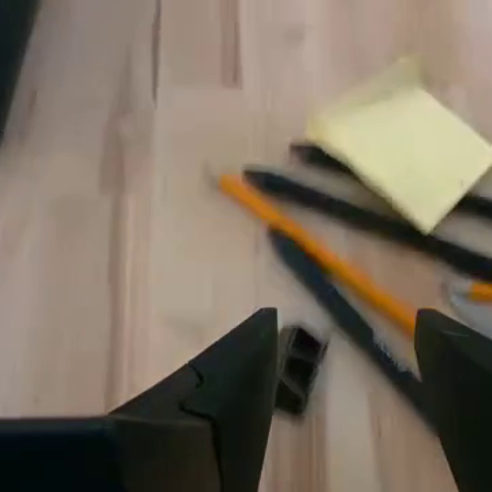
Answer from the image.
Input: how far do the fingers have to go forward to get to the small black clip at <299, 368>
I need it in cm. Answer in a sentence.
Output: Measured along the approach axis, the fingertips are short of the small black clip at <299, 368> by 6.5 centimetres.
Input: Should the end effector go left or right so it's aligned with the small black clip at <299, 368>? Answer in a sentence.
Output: In this image, the small black clip at <299, 368> sits on the gripper's left.
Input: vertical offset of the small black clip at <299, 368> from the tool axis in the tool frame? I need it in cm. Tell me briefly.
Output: The gripper should go 5.7 centimetres down.
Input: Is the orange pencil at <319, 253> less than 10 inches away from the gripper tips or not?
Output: Yes.
